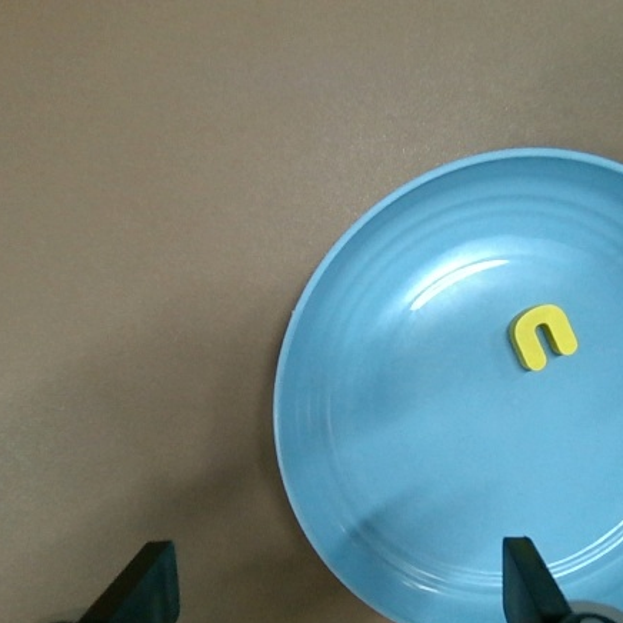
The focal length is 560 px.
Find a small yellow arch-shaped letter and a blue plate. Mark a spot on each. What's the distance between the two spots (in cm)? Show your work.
Small yellow arch-shaped letter: at (547, 317), depth: about 22.0 cm
Blue plate: at (426, 449), depth: about 22.9 cm
Gap in the image plane: about 7.2 cm
Depth gap = 22.9 - 22.0 = 0.9 cm
Total distance = sqrt(gap in the image plane^2 + depth gap^2) = sqrt(7.2^2 + 0.9^2) = 7.3 cm
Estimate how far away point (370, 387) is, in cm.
22.4
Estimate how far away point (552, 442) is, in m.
0.233
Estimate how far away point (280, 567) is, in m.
0.234
